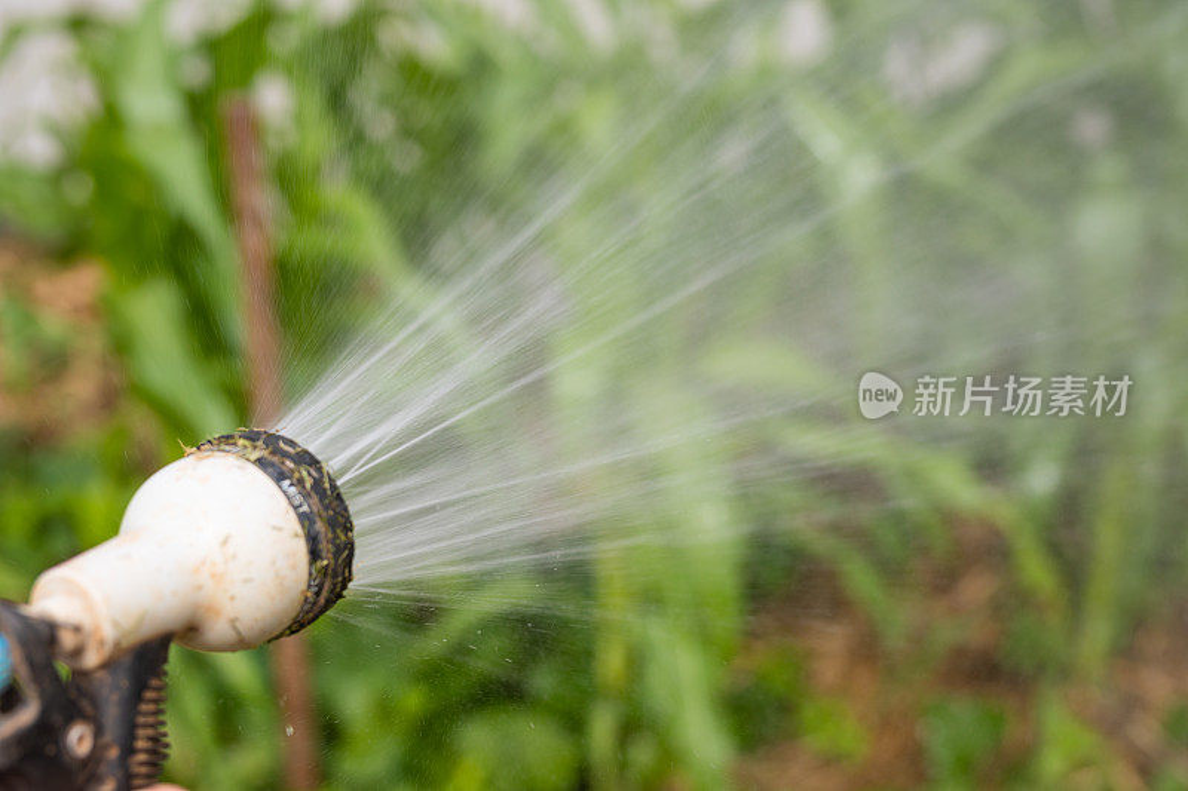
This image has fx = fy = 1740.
**Question:** how wide the garden hose nozzle located at (x=207, y=555) is?
**Answer:** 0.064 metres.

